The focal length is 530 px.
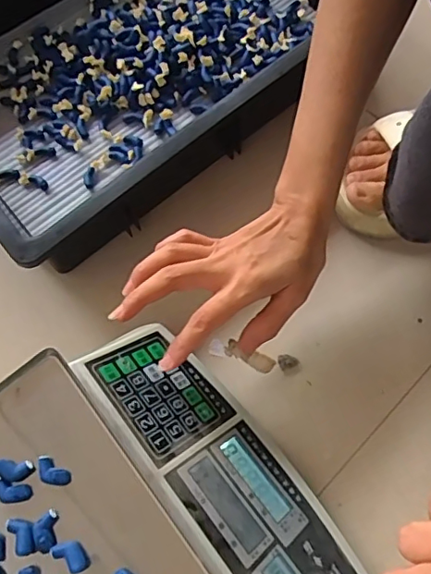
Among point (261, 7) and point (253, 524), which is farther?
point (261, 7)

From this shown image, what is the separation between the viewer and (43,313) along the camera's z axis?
0.498 m

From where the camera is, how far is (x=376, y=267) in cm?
49.0

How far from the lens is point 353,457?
43.9cm

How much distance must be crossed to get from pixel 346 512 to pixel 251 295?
192mm

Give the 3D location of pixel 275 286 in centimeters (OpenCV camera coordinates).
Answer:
(4.2, -0.2, 37.9)

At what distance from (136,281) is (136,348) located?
0.063 metres

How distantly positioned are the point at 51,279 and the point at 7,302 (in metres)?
0.046

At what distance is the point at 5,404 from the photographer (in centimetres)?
34.9

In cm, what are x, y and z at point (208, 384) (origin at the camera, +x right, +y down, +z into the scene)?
(-0.6, 7.6, 42.6)

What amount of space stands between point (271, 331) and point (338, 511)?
0.157 metres

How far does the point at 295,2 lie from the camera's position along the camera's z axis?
1.948 ft

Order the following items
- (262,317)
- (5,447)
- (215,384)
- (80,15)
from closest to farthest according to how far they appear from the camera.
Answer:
(5,447), (262,317), (215,384), (80,15)

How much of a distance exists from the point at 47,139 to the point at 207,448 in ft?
1.176

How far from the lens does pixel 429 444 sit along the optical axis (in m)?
0.438

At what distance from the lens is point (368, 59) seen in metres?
0.379

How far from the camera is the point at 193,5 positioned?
577 mm

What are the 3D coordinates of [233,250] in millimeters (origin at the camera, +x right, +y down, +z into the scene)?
(13, -27, 384)

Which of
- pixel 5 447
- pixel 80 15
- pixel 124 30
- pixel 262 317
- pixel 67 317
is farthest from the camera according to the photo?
pixel 80 15

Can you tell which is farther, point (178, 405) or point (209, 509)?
point (178, 405)

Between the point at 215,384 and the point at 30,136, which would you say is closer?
the point at 215,384

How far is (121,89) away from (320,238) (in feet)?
0.964

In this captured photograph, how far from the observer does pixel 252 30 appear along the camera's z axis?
57.4 cm
